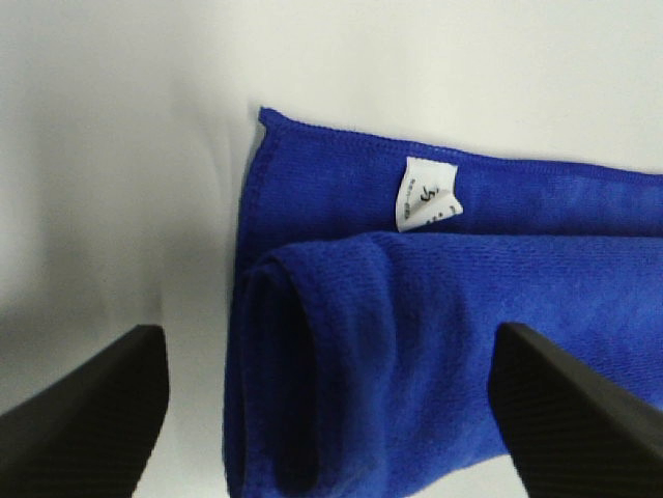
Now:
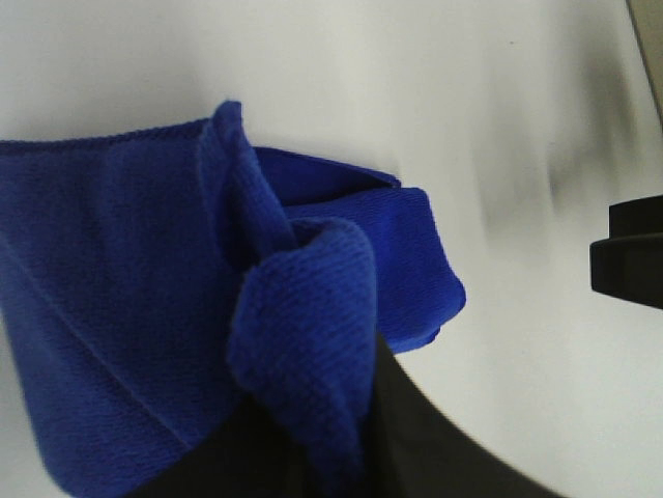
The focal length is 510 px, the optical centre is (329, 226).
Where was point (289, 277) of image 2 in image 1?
moved
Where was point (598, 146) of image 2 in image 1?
out of view
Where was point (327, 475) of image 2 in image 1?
moved
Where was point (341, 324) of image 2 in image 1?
moved
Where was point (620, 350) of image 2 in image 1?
out of view
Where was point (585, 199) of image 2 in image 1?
out of view
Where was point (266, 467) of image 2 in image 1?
on the gripper
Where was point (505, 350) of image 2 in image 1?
out of view
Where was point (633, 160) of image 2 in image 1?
out of view
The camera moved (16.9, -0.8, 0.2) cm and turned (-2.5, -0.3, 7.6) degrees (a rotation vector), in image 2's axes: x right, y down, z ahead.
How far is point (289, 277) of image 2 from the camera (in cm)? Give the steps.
Same point in image 1: it moved, so can't triangulate
Depth ≈ 8.6 cm
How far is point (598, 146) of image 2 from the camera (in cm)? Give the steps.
Same point in image 1: out of view, so can't triangulate
Depth ≈ 35.0 cm
